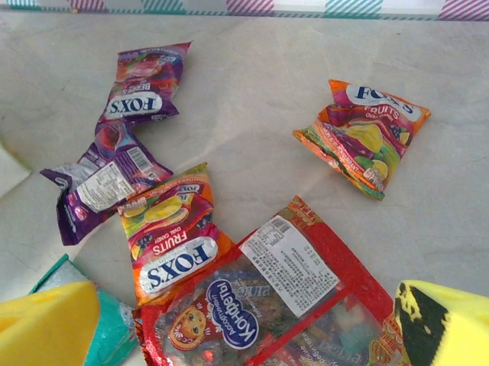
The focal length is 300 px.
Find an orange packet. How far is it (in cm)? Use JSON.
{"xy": [176, 239], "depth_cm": 34.0}
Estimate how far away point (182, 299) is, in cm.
30.6
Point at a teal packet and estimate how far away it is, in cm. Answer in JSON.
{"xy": [114, 341], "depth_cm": 31.9}
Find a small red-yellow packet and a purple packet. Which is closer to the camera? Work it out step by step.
Small red-yellow packet: at (362, 133), depth ~ 33.9 cm
Purple packet: at (116, 169), depth ~ 38.2 cm
Compare the depths: 33.9 < 38.2
Closer: small red-yellow packet
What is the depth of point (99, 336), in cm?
31.7
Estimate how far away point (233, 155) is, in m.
0.419
